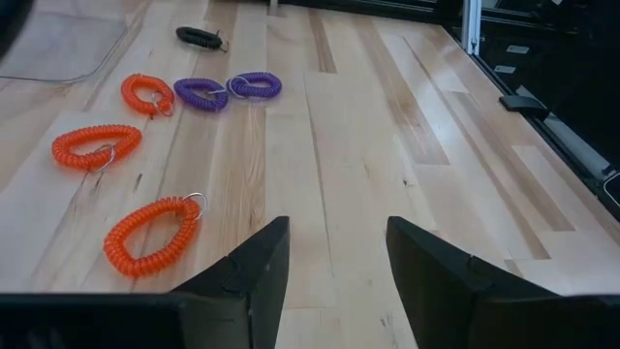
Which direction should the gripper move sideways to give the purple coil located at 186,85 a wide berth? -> right
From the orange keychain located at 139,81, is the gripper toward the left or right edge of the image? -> right
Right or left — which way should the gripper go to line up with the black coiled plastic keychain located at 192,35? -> left
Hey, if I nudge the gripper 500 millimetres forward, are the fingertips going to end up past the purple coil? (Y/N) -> Y
